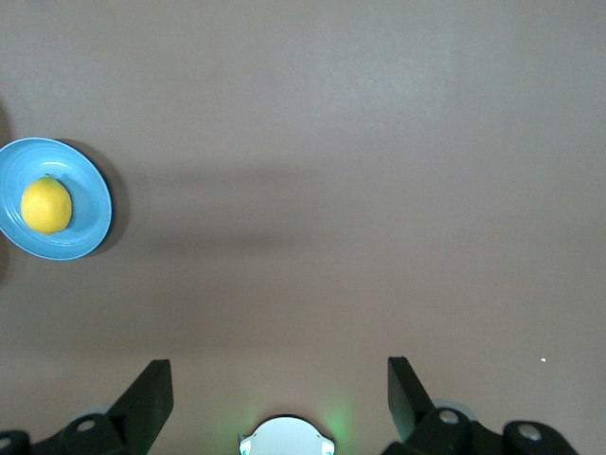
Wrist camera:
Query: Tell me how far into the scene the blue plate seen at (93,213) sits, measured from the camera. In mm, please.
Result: 587 millimetres
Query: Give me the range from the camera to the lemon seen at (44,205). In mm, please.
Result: 534 millimetres
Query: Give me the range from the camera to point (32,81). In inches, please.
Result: 21.5 inches
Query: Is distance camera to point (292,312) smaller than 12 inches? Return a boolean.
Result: False
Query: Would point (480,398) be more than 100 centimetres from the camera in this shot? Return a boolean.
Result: False
